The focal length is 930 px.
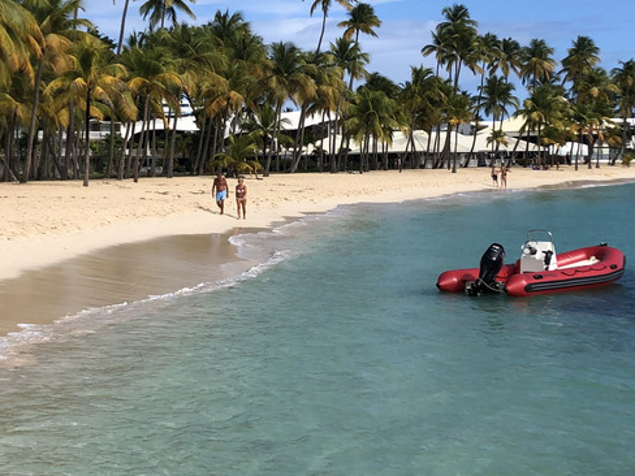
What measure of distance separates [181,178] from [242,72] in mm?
7908

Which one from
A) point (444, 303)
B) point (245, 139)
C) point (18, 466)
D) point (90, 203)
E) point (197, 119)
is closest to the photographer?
point (18, 466)

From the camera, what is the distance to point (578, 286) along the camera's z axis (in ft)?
67.2

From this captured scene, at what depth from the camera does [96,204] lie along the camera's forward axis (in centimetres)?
3424

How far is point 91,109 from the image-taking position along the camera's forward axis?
5232cm

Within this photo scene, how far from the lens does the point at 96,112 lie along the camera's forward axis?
173 feet

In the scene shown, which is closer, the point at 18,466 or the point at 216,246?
the point at 18,466

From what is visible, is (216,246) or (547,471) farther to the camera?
(216,246)

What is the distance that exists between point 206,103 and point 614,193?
93.3 feet

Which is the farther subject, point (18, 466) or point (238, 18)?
point (238, 18)

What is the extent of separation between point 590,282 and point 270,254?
8.40 m

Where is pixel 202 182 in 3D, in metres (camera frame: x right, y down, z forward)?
(-6.63, -3.20, 52.50)

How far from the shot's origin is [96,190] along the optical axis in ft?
139

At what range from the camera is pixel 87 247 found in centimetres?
2338

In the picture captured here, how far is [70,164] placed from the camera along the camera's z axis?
55942mm

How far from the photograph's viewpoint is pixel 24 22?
38.5 meters

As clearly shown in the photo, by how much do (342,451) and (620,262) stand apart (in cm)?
1390

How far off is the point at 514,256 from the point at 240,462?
18931 mm

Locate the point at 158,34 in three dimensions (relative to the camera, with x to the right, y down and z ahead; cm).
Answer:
(-1031, -1315, 5845)

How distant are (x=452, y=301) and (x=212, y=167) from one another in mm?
48080

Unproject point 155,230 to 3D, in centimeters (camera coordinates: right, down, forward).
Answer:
(-512, -25, 2888)

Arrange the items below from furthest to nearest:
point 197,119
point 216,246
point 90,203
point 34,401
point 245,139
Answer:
point 197,119 → point 245,139 → point 90,203 → point 216,246 → point 34,401

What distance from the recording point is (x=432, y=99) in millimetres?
79402
